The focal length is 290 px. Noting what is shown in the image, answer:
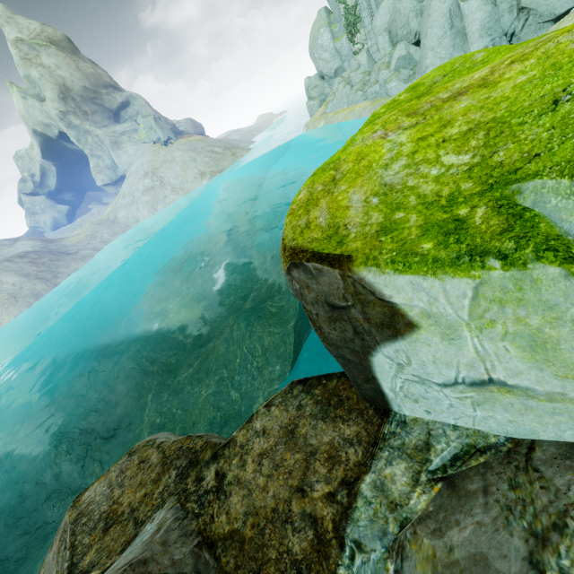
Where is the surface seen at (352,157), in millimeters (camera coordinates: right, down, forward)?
(477, -950, 2104)

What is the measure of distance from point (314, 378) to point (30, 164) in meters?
77.9

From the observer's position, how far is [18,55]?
1610 inches

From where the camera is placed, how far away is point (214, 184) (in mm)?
36531

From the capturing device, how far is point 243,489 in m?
2.27

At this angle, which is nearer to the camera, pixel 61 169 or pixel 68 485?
pixel 68 485

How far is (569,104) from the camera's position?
1312 mm

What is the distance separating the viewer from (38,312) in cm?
2477

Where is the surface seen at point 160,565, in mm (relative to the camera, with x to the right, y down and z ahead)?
(-862, 1906, 1964)

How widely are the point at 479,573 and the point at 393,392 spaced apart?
90cm

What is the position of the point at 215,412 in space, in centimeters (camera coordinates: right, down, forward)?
(-354, 622, 1427)

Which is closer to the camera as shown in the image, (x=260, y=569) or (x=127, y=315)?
(x=260, y=569)

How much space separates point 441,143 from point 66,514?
5.71m

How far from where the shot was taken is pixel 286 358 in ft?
42.9

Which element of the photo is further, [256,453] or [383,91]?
[383,91]

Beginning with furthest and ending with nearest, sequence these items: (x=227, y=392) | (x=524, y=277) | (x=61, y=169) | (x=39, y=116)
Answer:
(x=61, y=169) > (x=39, y=116) > (x=227, y=392) > (x=524, y=277)

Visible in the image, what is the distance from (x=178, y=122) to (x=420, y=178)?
5887 centimetres

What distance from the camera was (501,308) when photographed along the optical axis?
4.14 feet

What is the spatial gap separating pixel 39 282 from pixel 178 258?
1266cm

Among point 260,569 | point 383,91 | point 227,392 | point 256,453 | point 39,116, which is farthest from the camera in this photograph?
point 39,116

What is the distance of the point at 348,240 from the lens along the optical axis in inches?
67.8

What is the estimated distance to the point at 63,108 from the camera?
43.0 metres

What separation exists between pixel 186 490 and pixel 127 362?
21.0 meters
